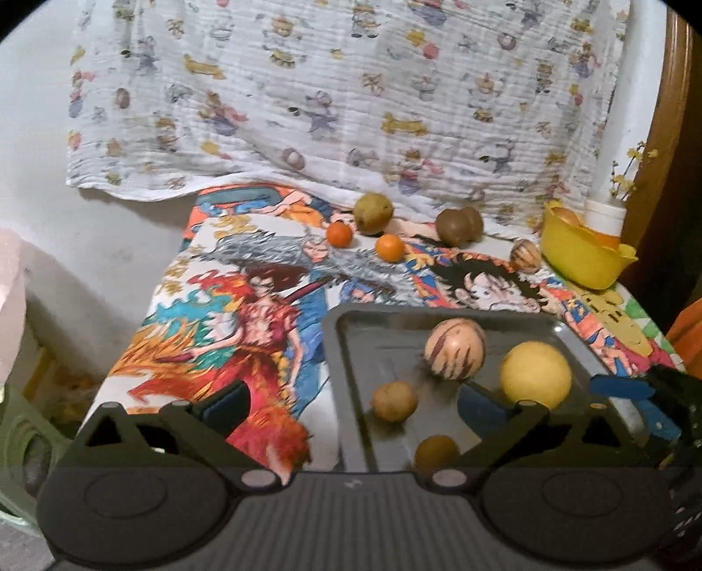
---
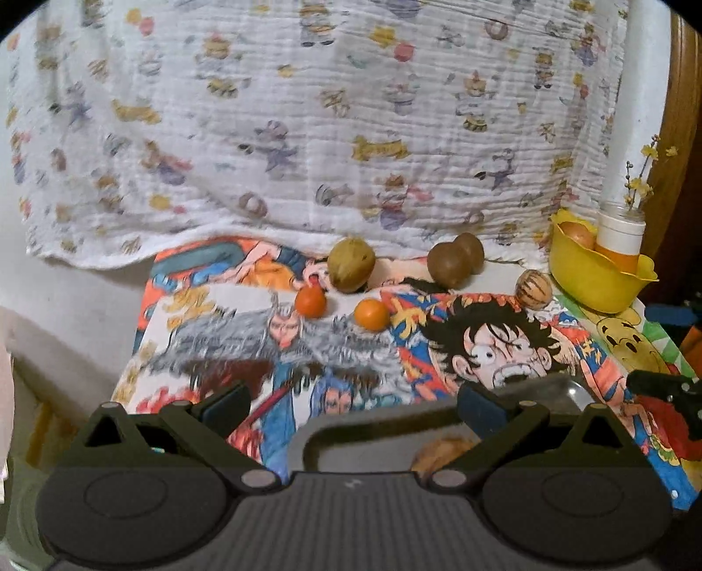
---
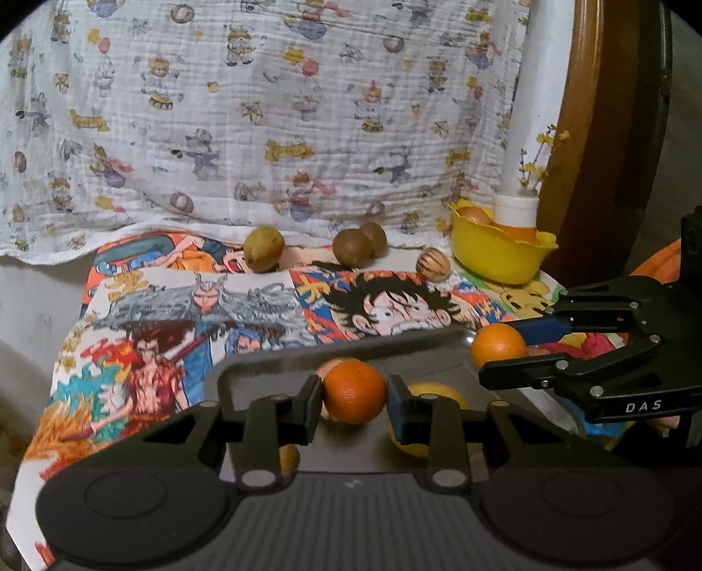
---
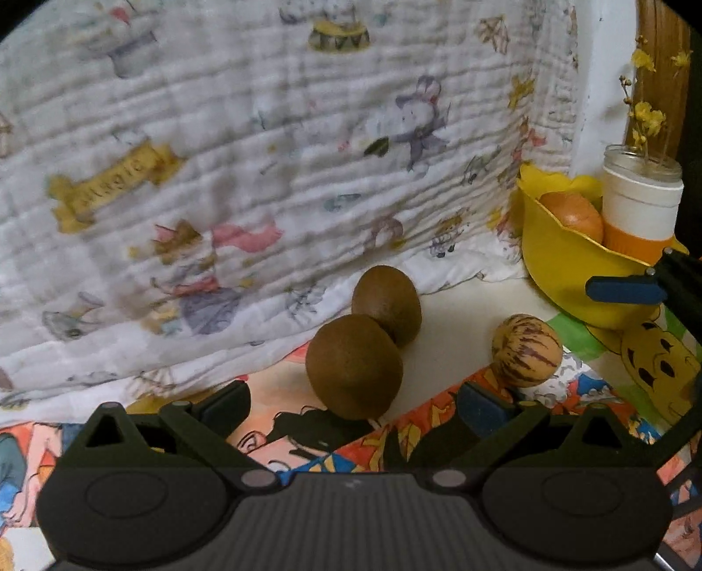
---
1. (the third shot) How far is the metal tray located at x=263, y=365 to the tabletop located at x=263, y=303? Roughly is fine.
11 cm
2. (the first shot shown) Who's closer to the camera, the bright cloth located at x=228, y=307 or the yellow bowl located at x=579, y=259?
the bright cloth
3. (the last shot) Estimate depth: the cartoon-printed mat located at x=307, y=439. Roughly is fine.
19 cm
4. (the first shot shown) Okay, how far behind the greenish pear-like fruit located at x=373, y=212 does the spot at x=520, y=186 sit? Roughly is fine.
10 cm
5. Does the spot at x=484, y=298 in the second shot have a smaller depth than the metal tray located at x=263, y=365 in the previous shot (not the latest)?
no
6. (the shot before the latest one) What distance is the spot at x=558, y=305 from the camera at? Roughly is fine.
19 cm
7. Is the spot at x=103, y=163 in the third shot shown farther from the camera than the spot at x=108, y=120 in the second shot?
yes
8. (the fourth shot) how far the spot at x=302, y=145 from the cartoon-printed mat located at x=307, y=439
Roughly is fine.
17 cm
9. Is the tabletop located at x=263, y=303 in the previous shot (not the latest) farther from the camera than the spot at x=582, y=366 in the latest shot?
yes
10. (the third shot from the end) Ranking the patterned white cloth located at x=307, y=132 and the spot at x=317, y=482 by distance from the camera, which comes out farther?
the patterned white cloth located at x=307, y=132
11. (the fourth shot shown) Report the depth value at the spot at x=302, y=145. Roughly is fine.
16 cm
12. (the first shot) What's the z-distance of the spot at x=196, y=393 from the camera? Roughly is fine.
19 cm
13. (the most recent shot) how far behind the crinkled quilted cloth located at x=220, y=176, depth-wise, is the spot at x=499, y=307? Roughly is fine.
14 cm
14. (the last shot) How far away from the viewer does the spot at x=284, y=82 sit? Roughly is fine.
13 cm
